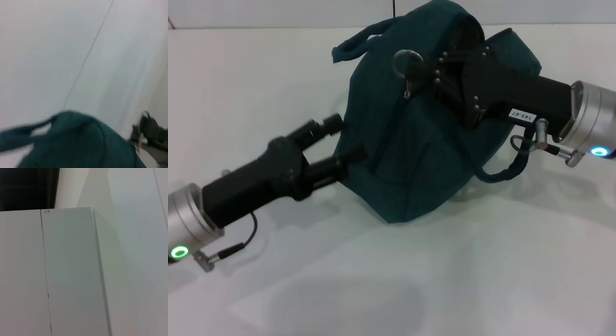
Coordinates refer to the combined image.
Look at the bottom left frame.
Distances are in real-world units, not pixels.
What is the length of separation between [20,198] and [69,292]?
11.487 feet

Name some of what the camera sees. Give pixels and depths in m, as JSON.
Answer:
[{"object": "dark ceiling", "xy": [19, 185], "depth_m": 4.083}]

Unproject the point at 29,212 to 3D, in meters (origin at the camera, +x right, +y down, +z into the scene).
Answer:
(-0.381, -0.274, 1.519)

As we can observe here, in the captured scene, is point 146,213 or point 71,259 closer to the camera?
point 146,213

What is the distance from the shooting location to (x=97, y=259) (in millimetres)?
1412

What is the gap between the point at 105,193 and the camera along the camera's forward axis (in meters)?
1.146

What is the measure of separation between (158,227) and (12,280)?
105.0cm

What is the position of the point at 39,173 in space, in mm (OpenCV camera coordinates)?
(-794, -1394, 3842)

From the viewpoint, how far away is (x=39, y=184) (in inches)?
160.49

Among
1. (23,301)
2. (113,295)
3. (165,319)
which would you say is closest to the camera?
(165,319)

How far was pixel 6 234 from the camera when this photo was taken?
1.485 m

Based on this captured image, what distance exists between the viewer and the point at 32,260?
1437mm

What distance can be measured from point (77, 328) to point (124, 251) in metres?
0.637

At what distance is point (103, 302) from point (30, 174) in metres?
3.220

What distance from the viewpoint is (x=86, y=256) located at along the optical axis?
1.421m

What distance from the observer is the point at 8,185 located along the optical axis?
13.328 feet

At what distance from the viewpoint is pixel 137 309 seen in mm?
879

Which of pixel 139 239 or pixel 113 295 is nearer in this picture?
pixel 139 239
